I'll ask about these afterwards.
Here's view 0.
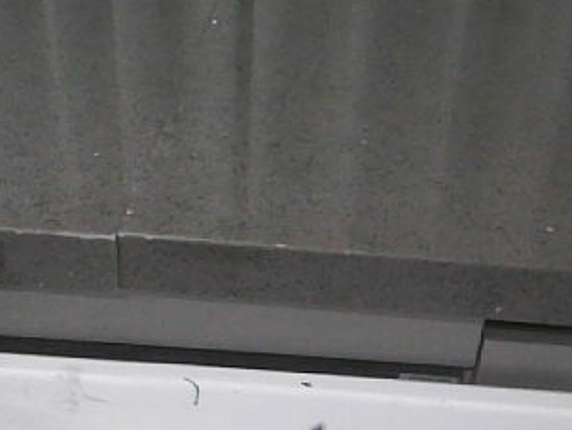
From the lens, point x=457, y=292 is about 54.2 cm away.
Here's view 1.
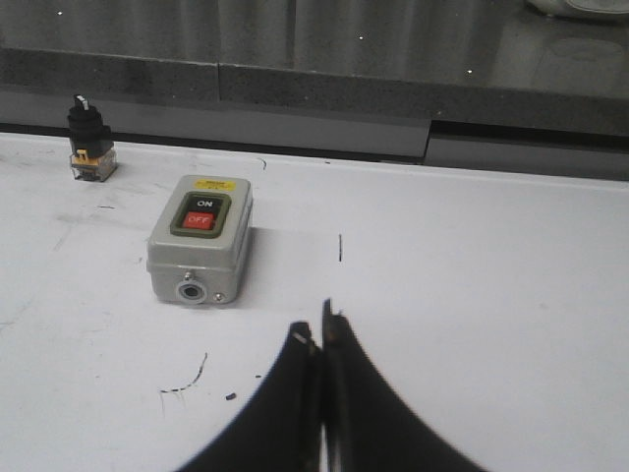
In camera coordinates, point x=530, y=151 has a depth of 52.8 cm.
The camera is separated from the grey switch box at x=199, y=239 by 31.1 cm.
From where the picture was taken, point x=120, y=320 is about 31.5 cm away.
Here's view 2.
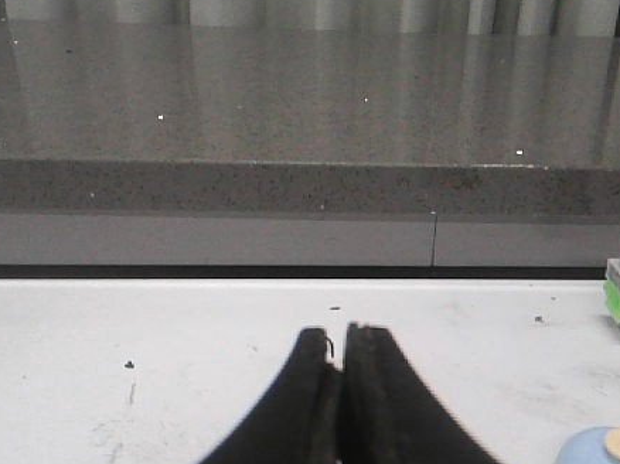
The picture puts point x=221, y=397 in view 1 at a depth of 27.4 cm.
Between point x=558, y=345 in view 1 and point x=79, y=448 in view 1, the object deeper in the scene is point x=558, y=345 in view 1.
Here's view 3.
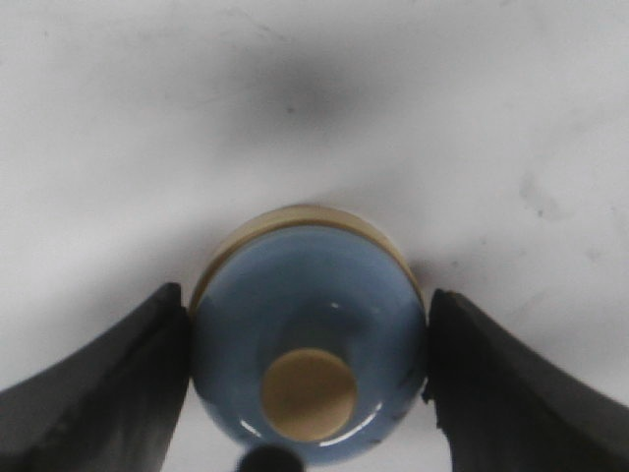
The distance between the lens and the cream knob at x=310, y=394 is 9.3 cm.
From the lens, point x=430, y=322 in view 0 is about 57.1 cm away.
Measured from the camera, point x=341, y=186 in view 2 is 50.7 cm away.
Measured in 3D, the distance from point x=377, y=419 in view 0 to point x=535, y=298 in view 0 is 11.6 cm.
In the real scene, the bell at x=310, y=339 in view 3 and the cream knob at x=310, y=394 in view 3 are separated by 1.0 cm, point to point.
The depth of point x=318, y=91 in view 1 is 48.8 cm.
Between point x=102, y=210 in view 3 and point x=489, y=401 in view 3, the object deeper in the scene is point x=102, y=210 in view 3.
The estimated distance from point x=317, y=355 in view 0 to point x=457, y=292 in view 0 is 10.1 cm.
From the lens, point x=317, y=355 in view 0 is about 58.6 cm away.
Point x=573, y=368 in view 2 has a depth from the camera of 43.5 cm.
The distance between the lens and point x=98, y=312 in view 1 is 32.0 cm.
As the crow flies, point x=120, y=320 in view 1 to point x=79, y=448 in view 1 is 8.8 cm.
